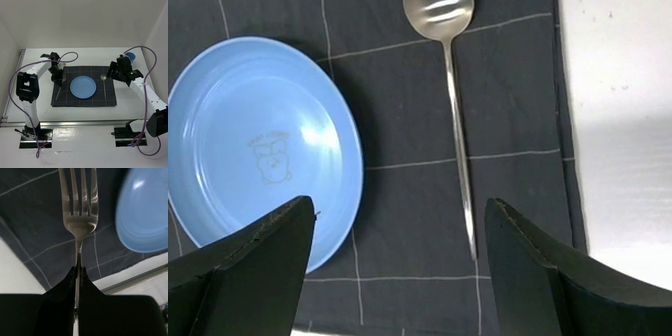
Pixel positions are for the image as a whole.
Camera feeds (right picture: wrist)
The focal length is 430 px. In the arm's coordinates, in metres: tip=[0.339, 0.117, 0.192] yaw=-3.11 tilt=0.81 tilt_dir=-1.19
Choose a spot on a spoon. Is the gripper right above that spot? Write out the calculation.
Spoon: at (451, 100)
Going straight down, the gripper lands at: (491, 151)
Error right in the picture ~ -0.029 m
Error up in the picture ~ 0.036 m
Picture right, in the arm's axes = (cos(yaw), sin(yaw)) = (cos(-3.11), sin(-3.11)) = (-1.000, -0.032)
Picture up, in the arm's axes = (-sin(yaw), cos(yaw)) = (0.032, -1.000)
Move = error right * picture right + error up * picture up = -0.029 * (-1.000, -0.032) + 0.036 * (0.032, -1.000) = (0.030, -0.035) m
Goal = tip + move = (0.339, 0.117) + (0.030, -0.035) = (0.369, 0.082) m
Length of the move = sqrt(0.030**2 + (-0.035)**2) = 0.046 m
Lined up (within 0.02 m)? 0.046 >= 0.02, so no
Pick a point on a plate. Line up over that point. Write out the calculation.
Plate: at (262, 150)
Going straight down, the gripper lands at: (491, 151)
Error right in the picture ~ -0.197 m
Error up in the picture ~ -0.006 m
Picture right, in the arm's axes = (cos(yaw), sin(yaw)) = (cos(-3.11), sin(-3.11)) = (-1.000, -0.032)
Picture up, in the arm's axes = (-sin(yaw), cos(yaw)) = (0.032, -1.000)
Move = error right * picture right + error up * picture up = -0.197 * (-1.000, -0.032) + (-0.006) * (0.032, -1.000) = (0.197, 0.012) m
Goal = tip + move = (0.339, 0.117) + (0.197, 0.012) = (0.536, 0.129) m
Length of the move = sqrt(0.197**2 + 0.012**2) = 0.197 m
Already lined up (within 0.02 m)? 0.197 >= 0.02, so no
